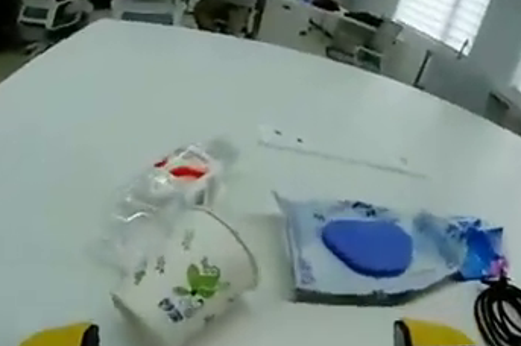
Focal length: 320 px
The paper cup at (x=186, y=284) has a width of 5.5cm.
